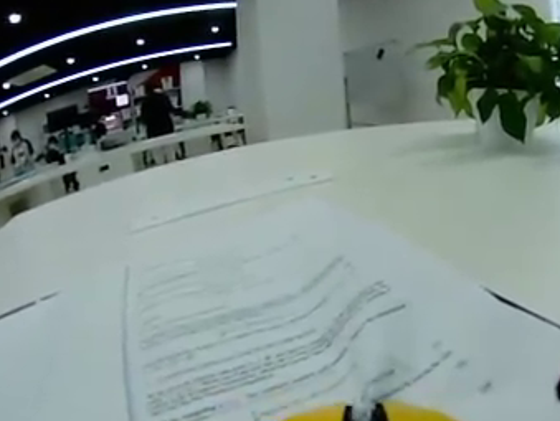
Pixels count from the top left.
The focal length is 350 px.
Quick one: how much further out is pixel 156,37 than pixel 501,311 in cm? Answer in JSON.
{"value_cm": 559.6}
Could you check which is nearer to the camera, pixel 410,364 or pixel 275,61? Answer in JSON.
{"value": "pixel 410,364"}
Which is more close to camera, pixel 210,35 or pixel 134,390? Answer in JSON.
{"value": "pixel 134,390"}
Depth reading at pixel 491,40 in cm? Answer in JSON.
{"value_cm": 56.6}
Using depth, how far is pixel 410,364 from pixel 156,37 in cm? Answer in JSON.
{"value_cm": 700.4}
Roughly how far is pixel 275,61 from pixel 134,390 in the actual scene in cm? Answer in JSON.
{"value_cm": 277.2}
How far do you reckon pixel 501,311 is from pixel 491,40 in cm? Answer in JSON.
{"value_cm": 67.5}
